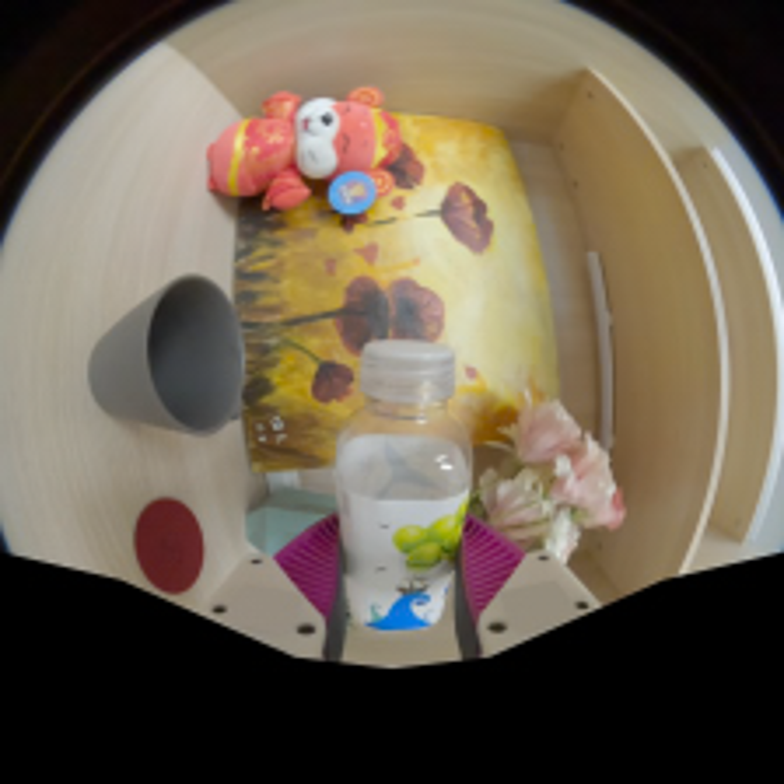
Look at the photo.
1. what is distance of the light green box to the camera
Roughly 11.4 inches.
